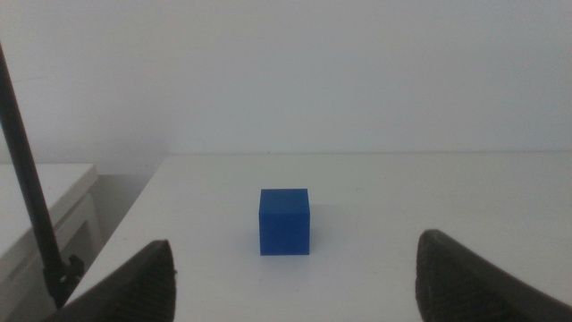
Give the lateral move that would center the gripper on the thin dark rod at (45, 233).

left by 27.5 cm

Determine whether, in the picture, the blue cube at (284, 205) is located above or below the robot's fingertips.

above

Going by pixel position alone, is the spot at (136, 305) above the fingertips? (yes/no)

no

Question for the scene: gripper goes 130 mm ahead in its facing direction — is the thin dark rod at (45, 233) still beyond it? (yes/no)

yes

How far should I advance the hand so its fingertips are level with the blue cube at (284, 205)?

27.0 cm

